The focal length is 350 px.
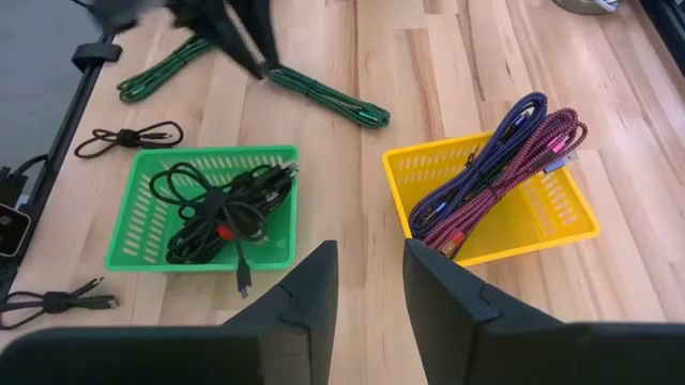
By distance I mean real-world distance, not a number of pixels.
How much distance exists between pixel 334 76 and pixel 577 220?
30.0 centimetres

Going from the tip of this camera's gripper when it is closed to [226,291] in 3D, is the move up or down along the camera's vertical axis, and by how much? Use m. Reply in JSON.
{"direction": "down", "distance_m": 0.070}

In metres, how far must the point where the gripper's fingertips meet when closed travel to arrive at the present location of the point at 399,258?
0.22

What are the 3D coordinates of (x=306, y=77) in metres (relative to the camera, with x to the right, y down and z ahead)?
(-0.040, -0.138, 0.408)

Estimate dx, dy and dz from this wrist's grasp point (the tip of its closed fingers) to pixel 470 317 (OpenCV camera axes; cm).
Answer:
(1.3, 0.4, -4.6)

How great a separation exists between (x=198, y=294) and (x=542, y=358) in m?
0.32

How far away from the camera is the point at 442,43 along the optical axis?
44.5 centimetres

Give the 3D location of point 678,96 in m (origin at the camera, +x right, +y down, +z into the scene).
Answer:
(0.389, -0.113, 0.396)

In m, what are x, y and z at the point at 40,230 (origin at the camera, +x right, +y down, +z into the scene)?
(-0.305, 0.036, 0.348)

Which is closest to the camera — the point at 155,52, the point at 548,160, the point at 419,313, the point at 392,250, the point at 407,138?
the point at 419,313

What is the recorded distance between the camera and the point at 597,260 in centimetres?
31.7

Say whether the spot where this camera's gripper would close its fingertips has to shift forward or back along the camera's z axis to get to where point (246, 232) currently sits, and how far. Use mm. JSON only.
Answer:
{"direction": "forward", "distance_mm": 182}

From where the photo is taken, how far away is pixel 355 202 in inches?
13.81

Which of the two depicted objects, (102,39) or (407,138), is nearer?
(407,138)

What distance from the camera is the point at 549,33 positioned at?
44.8 cm

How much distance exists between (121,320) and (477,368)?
0.34 metres

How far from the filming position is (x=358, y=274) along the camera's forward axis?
0.32 metres

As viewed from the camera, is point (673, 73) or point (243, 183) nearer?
point (243, 183)

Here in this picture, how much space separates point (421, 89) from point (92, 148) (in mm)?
386

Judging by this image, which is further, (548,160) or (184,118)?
(184,118)

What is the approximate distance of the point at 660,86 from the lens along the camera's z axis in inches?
15.88

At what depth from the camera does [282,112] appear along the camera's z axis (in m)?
0.40

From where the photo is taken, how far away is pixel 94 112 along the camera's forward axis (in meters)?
0.41

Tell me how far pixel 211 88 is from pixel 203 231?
207 millimetres

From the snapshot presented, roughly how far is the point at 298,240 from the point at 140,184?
15.2 cm

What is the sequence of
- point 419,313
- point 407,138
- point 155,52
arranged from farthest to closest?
point 155,52 > point 407,138 > point 419,313

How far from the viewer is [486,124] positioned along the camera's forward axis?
389mm
